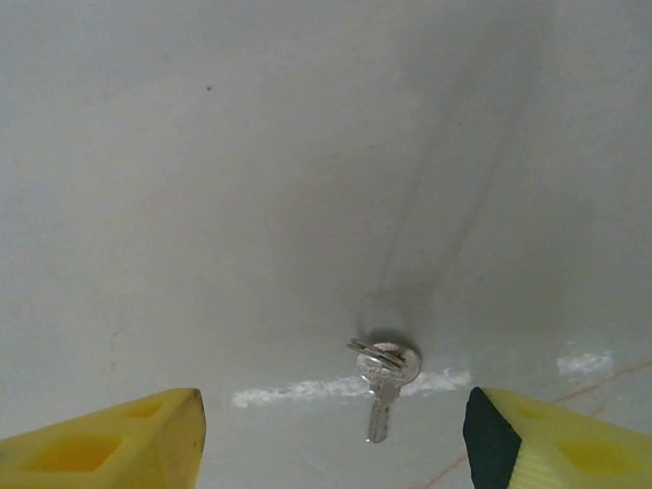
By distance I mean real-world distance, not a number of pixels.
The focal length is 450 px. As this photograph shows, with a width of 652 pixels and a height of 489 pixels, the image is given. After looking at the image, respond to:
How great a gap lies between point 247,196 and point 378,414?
6.8 cm

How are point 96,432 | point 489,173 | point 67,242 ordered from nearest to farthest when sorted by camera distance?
1. point 96,432
2. point 489,173
3. point 67,242

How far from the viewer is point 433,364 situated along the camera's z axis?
4.42 inches

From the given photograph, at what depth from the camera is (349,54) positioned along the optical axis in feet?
0.305

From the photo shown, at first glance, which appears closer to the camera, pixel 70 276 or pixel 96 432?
pixel 96 432

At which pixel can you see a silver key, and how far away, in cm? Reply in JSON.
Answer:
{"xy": [380, 379], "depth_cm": 11.8}

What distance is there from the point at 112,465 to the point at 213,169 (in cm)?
6.9

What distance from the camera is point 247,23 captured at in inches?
3.79

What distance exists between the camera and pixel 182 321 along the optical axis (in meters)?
0.129

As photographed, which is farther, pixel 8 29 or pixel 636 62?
pixel 8 29

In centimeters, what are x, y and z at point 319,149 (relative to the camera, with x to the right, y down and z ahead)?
(-0.1, -2.1, 10.1)

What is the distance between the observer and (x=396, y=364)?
0.114m

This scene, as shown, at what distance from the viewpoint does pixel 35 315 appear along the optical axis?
0.145 meters

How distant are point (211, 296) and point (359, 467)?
6.6 centimetres

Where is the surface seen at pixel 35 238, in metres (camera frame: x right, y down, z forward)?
(-0.086, -0.002, 0.133)

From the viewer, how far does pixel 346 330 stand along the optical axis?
0.380 ft

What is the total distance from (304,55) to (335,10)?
0.035ft

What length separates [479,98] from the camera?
3.52 inches
